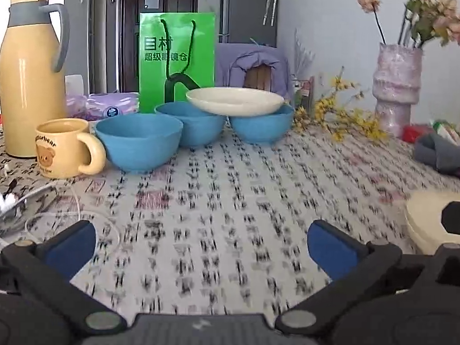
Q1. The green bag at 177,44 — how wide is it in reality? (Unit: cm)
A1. I'd estimate 16.5 cm.

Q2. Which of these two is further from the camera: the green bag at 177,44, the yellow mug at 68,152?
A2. The more distant is the green bag.

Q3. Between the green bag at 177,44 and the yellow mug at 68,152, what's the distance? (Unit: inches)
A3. Somewhere around 14.0 in.

